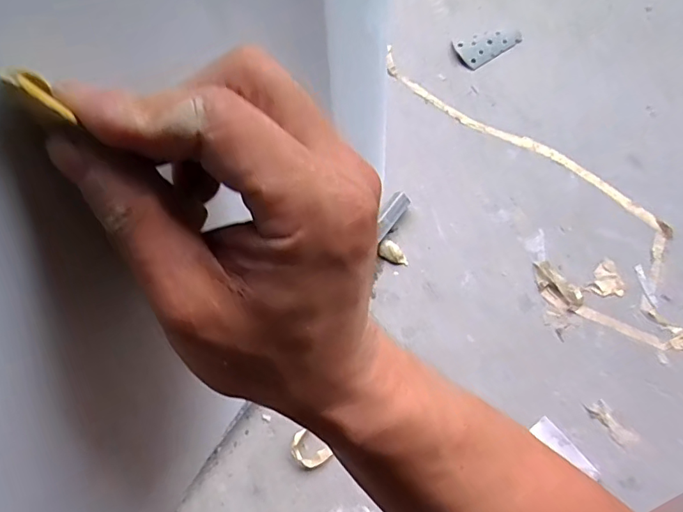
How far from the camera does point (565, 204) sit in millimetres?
857

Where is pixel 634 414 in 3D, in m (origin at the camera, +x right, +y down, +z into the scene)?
(0.430, 0.233, 0.729)

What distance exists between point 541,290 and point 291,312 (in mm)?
739

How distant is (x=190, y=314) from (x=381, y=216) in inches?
26.92

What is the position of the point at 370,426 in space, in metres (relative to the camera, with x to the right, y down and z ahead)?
(0.012, 0.071, 0.205)

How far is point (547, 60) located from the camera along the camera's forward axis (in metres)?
0.984

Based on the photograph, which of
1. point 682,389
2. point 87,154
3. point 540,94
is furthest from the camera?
point 540,94

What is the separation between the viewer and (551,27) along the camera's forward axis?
1.008 metres

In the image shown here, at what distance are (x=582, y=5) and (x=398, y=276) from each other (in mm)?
764

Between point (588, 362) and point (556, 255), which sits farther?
point (556, 255)

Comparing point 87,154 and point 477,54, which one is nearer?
point 87,154

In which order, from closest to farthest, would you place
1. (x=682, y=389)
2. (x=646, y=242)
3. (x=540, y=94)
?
(x=682, y=389), (x=646, y=242), (x=540, y=94)

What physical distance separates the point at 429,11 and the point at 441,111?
0.248m

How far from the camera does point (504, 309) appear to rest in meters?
0.791

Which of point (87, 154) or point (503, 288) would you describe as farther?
point (503, 288)

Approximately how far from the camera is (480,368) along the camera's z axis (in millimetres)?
757

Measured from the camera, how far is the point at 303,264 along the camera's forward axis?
14.5cm

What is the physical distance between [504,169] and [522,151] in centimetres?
5.1

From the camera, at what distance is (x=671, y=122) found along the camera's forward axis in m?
0.941

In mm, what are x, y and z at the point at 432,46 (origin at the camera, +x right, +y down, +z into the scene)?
(179, -413, 980)

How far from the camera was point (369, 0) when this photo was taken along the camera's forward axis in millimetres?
289

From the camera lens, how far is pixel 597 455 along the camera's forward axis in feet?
2.303

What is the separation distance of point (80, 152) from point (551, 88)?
3.307 ft
